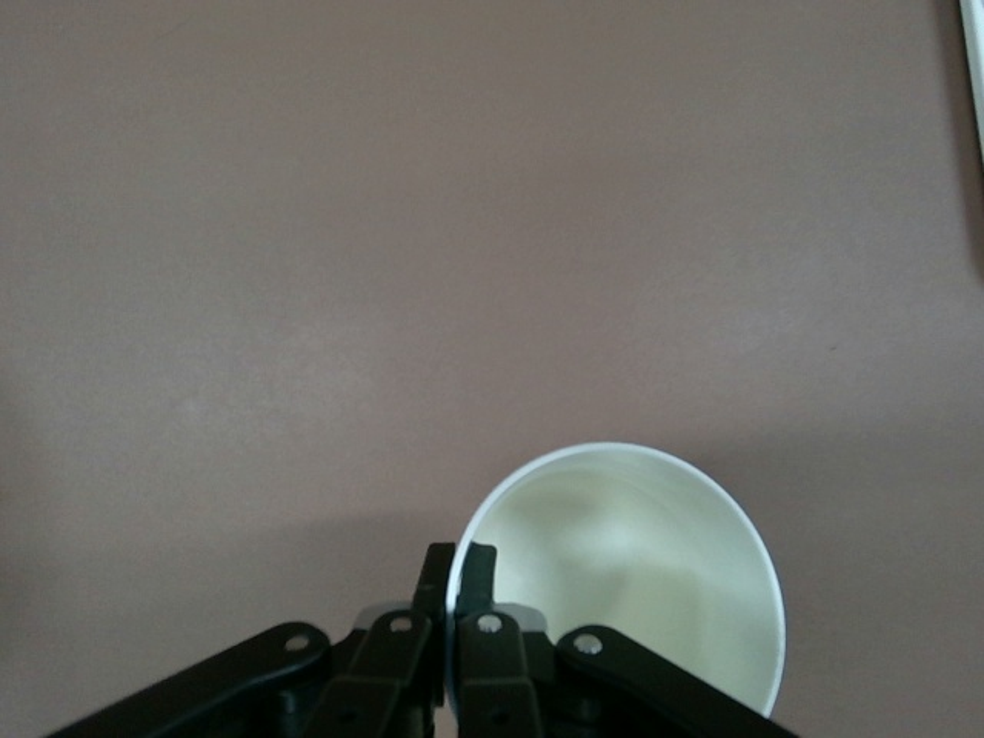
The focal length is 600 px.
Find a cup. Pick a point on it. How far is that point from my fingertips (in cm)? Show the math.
Where the fingertips would meet: at (459, 601), depth ≈ 16.4 cm
Cup: at (646, 583), depth ≈ 19.2 cm
Forward = object depth − fingertip depth = 19.2 − 16.4 = 2.8 cm
Right of the fingertips ≈ 5.9 cm
Down from the fingertips ≈ 0.5 cm
Straight-line distance = √(forward² + right² + down²) = √(2.8² + 5.9² + 0.5²) = 6.5 cm
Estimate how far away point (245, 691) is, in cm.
9.8
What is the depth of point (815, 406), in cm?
31.8
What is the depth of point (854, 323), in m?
0.32
